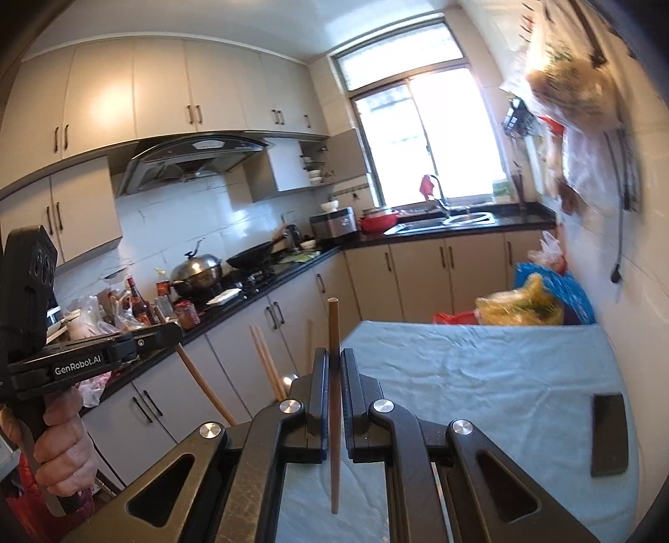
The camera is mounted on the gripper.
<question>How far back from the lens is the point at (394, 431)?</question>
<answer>2.7 inches.</answer>
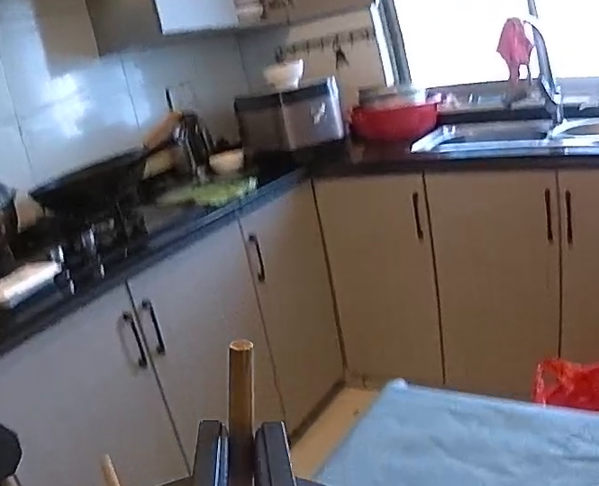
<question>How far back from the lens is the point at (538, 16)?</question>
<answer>67.4 inches.</answer>
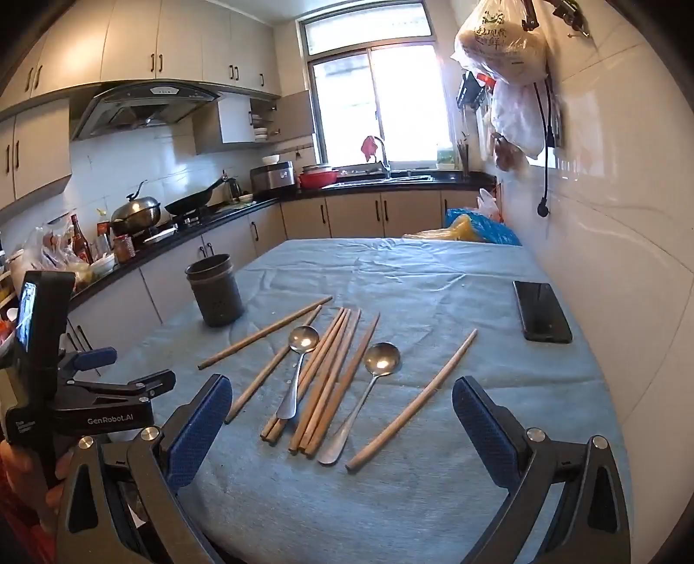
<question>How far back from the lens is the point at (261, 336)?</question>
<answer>14.7 inches.</answer>
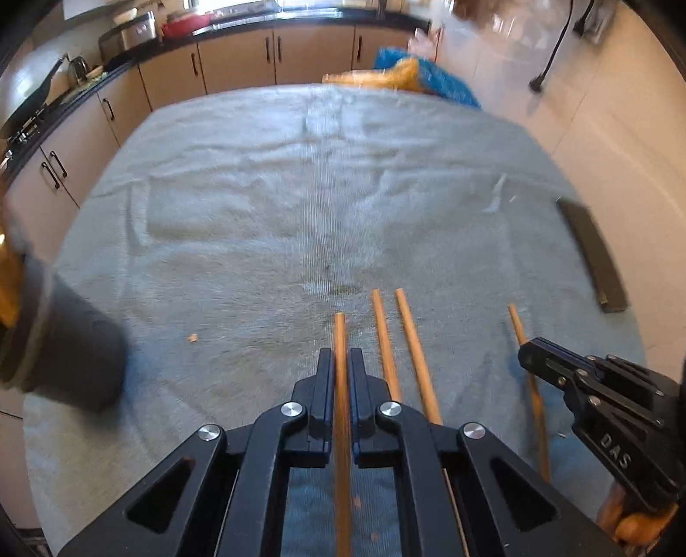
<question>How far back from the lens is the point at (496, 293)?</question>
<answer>7.4 inches.</answer>
